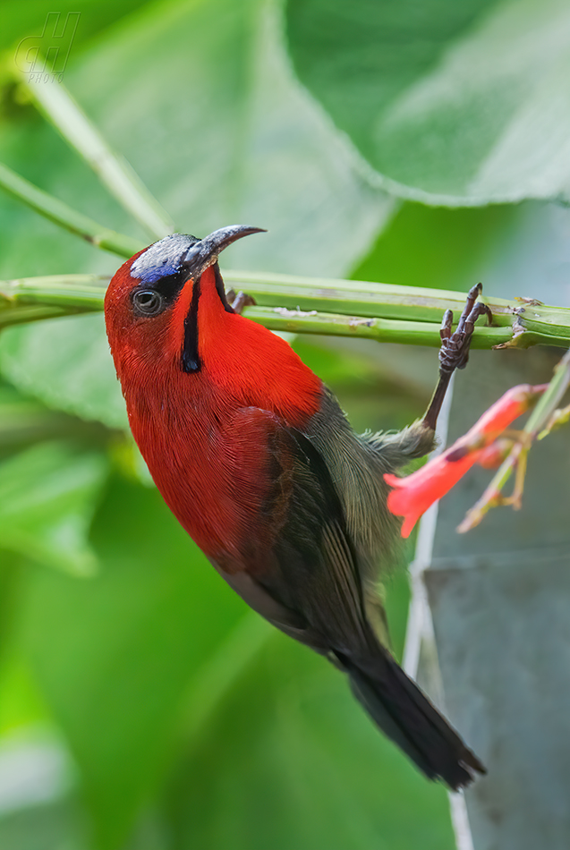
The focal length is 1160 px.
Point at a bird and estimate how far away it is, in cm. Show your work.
Location: (275, 475)
Edge pixels: (145, 251), (458, 788)
Apparent size = sqrt((458 - 145)**2 + (788 - 251)**2) = 622 px
Real size ~ 9.3 cm
Distance = focal length * real size / apparent size = 1160 * 9.3 / 622 = 17.3 cm
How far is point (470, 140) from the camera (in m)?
0.204
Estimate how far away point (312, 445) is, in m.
0.173
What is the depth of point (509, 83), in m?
0.207
